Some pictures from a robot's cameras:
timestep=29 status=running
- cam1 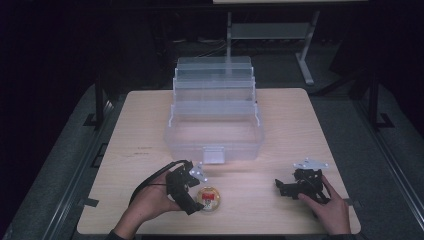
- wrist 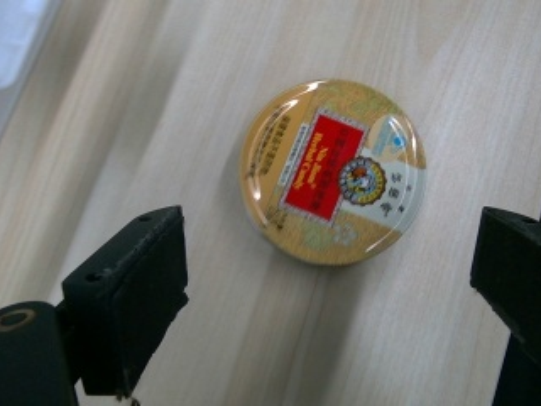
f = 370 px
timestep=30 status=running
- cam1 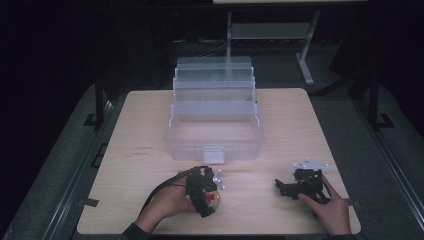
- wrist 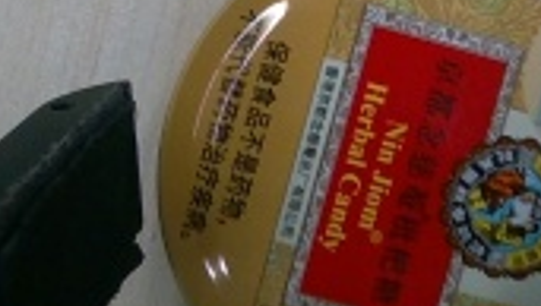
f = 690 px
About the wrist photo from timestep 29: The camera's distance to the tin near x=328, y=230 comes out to 5 inches.
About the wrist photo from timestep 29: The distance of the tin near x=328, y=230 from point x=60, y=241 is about 4 inches.
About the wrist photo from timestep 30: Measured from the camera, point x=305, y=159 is 4 inches away.
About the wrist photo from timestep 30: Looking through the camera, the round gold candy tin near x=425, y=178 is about 3 inches away.
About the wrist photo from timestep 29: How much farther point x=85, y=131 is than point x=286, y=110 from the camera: 1 inch.
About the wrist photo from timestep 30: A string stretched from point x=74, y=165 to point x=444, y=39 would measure 2 inches.
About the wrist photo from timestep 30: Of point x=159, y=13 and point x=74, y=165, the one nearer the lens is point x=74, y=165.
